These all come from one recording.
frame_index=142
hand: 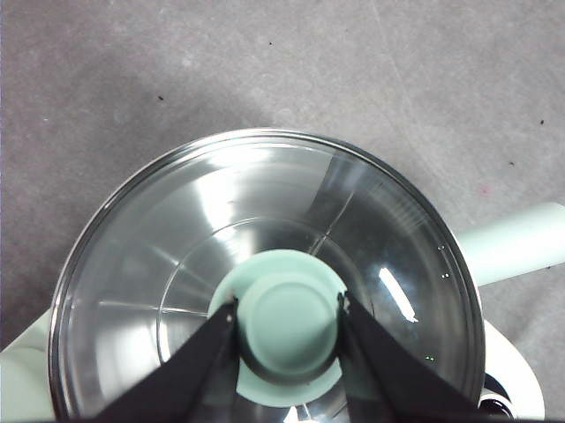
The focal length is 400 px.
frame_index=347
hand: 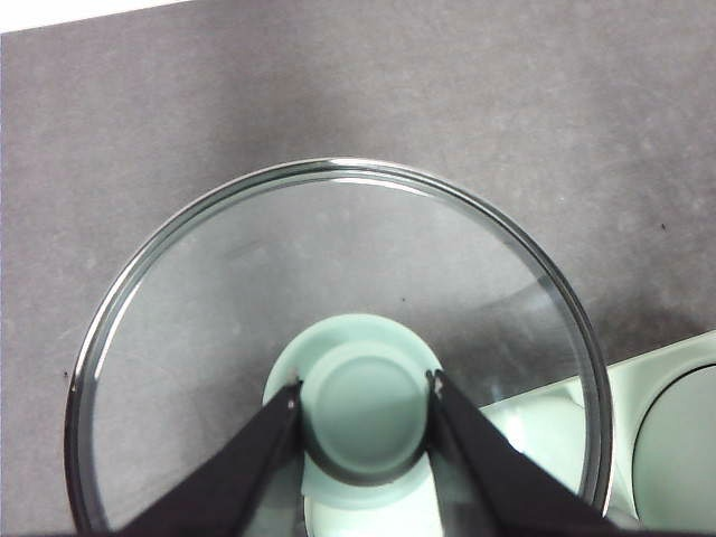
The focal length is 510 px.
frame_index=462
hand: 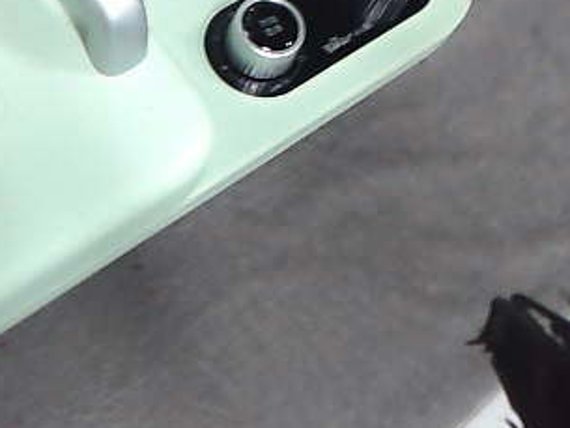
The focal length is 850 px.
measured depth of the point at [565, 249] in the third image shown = 46.9 centimeters
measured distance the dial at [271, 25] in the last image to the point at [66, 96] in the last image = 10.3 centimeters
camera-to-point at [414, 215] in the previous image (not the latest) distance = 39.1 centimeters
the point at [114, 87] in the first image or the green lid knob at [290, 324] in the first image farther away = the point at [114, 87] in the first image
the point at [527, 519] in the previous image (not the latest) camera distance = 6.7 centimeters
